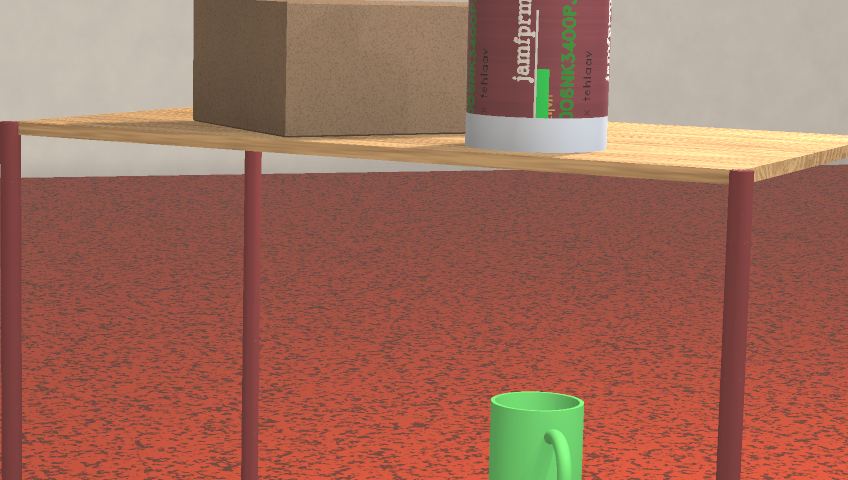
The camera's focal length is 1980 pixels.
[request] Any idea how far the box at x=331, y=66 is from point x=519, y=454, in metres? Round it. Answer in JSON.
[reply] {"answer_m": 0.5}
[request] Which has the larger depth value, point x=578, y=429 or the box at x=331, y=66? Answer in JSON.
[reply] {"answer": "point x=578, y=429"}
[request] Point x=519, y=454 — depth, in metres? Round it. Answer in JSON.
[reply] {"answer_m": 1.4}
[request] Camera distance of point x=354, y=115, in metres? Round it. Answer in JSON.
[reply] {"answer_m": 0.9}
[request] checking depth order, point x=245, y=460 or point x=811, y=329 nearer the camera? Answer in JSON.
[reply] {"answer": "point x=245, y=460"}
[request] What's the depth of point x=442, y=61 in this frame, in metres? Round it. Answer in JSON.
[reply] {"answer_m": 0.9}
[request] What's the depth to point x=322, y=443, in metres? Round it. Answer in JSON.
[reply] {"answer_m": 1.6}
